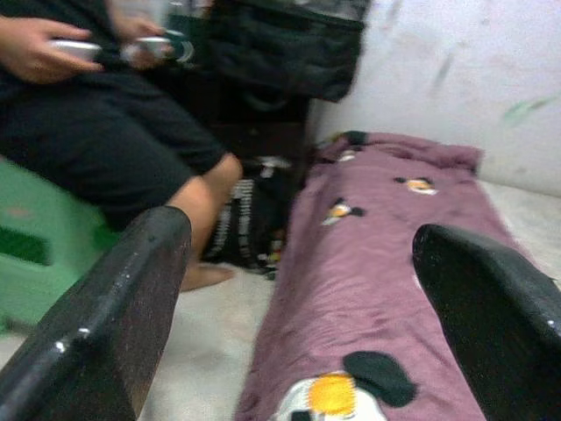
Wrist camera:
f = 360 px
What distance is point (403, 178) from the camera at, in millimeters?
It's 1097 millimeters away.
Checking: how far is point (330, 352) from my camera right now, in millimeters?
It's 516 millimeters away.
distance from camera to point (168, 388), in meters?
Approximately 0.875 meters.
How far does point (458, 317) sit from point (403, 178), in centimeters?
Close to 107.7 centimeters.
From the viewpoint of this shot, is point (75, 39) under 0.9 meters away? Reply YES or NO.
YES.
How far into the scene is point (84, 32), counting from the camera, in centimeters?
61.7 centimeters or so.
